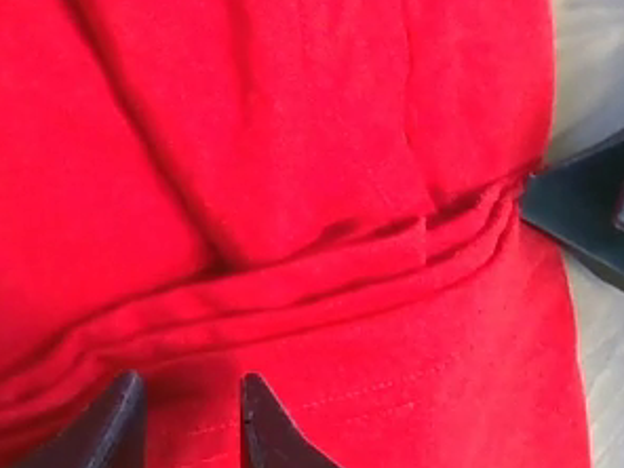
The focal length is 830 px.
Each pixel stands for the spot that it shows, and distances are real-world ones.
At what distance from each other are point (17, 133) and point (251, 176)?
0.163 ft

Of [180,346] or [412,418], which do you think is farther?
[412,418]

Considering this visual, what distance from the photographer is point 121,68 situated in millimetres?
148

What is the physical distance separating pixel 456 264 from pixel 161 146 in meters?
0.096

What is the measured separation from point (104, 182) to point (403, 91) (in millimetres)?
90

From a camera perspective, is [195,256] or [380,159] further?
[380,159]

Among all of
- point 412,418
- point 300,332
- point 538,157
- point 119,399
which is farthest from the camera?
point 538,157

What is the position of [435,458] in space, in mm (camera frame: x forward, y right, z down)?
(214, 32, 58)

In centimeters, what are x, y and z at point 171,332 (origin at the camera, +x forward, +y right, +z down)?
(15.6, -2.7, 1.9)

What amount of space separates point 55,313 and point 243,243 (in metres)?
0.043

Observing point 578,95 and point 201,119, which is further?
point 578,95

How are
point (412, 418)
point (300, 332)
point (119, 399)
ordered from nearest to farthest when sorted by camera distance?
point (119, 399) < point (300, 332) < point (412, 418)

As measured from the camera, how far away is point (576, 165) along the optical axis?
0.263 metres

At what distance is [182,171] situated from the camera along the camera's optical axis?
15.7 centimetres

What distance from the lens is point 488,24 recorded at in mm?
237

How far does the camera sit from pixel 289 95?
172mm

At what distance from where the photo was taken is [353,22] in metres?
0.196

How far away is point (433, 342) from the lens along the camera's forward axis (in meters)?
0.213

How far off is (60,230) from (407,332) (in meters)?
0.097

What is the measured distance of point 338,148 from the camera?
189mm

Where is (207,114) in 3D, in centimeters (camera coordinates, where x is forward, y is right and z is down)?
(16.1, -2.1, -2.3)

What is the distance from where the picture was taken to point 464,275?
22.5cm

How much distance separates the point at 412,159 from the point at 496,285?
0.052 m
